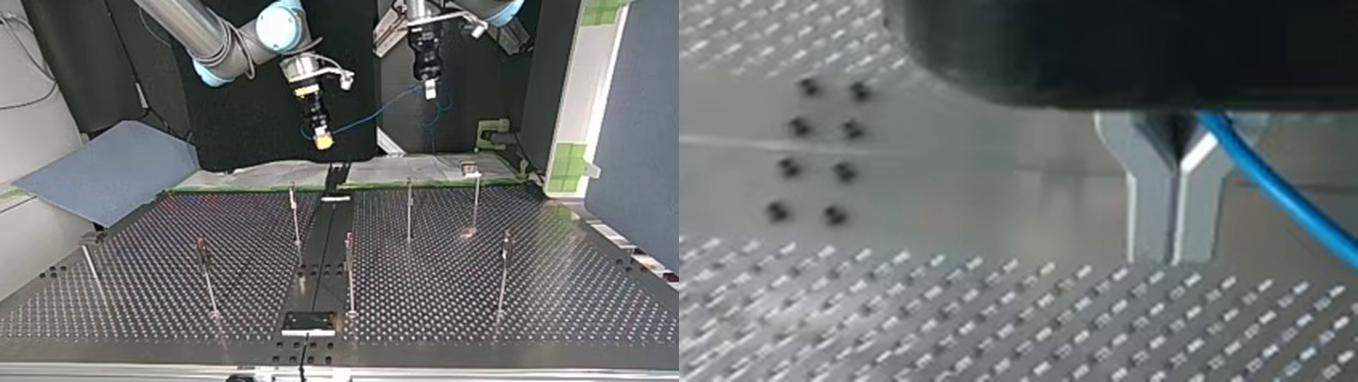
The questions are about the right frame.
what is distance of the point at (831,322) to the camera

Close to 54.9 cm.

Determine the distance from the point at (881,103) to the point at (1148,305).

Looks like 20.3 cm.

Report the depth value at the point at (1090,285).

Its depth is about 56.5 cm.

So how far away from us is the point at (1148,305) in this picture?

Roughly 55.9 cm from the viewpoint.

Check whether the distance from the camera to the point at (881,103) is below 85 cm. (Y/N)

Y

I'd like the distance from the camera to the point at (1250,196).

Somewhere near 60.0 cm.

